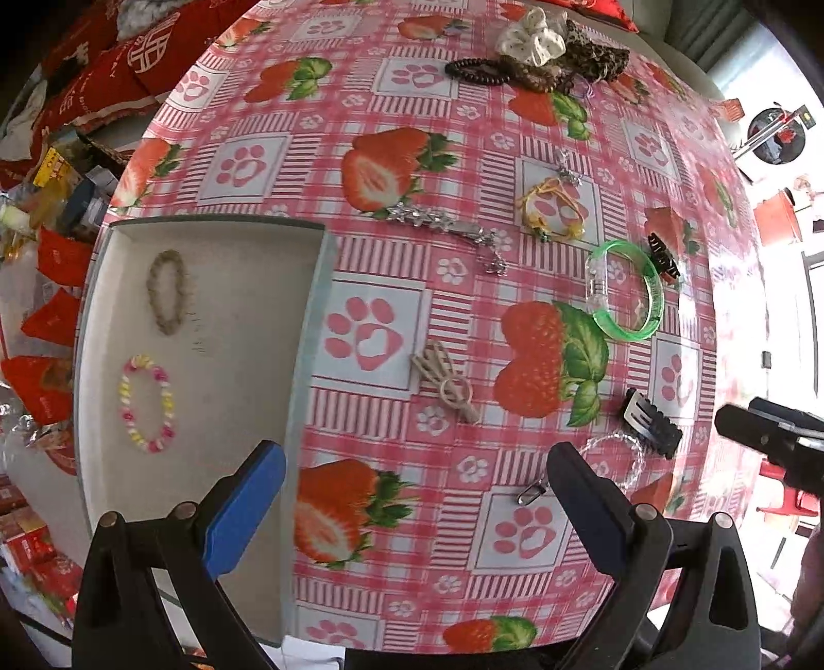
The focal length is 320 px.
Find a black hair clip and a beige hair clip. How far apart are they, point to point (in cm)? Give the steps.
Black hair clip: at (649, 423), depth ≈ 19.0 cm
Beige hair clip: at (446, 381), depth ≈ 19.3 cm
Offset across the image ≈ 16.5 cm
Depth offset = 19.3 - 19.0 = 0.3 cm
Straight-line distance = sqrt(offset across the image^2 + depth offset^2) = sqrt(16.5^2 + 0.3^2) = 16.5 cm
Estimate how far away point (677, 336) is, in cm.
20.3
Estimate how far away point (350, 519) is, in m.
0.186
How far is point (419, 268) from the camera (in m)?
0.198
